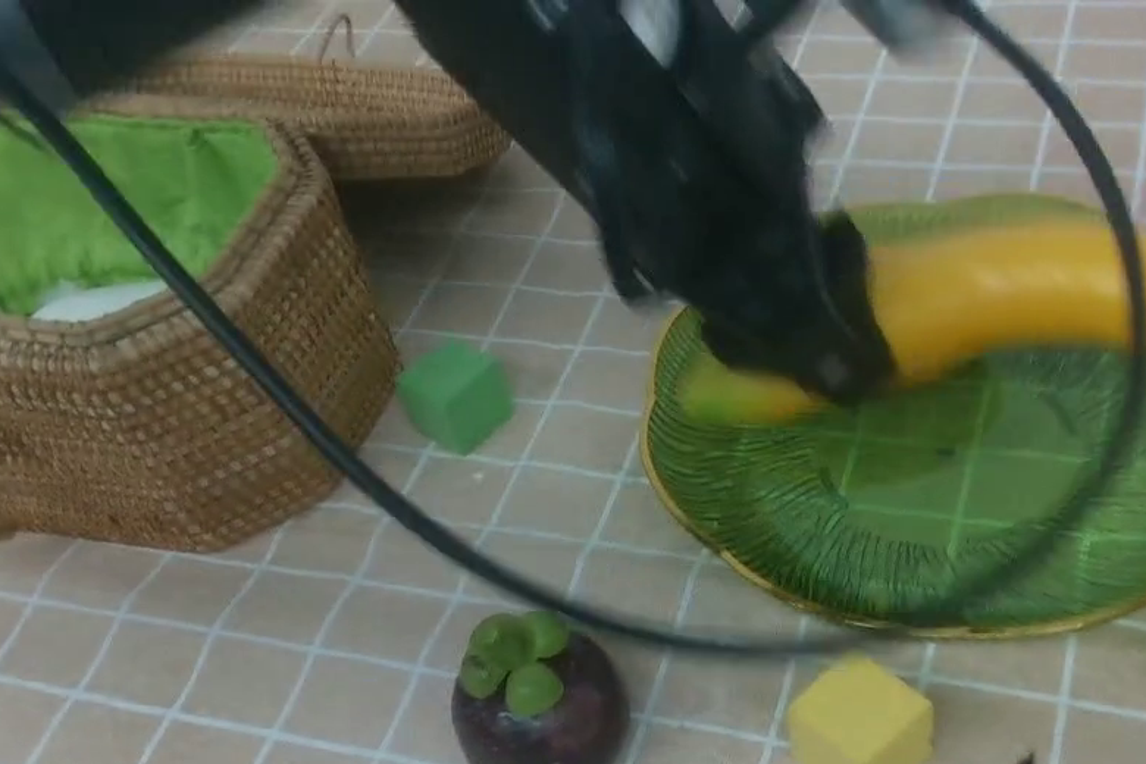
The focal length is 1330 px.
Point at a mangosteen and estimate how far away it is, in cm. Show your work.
Pixel: (542, 710)
Endpoints: (457, 681), (625, 733)
Span in pixels = √((625 - 457)² + (733 - 681)²) = 176 px
Real span ≈ 6.2 cm
Distance from the camera = focal length · real span / span in pixels = 1330 · 6.2 / 176 = 46.9 cm
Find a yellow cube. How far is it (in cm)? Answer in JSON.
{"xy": [857, 714], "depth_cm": 44.8}
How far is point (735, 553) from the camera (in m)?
0.525
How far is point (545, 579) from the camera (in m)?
0.558
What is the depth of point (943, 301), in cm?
48.3
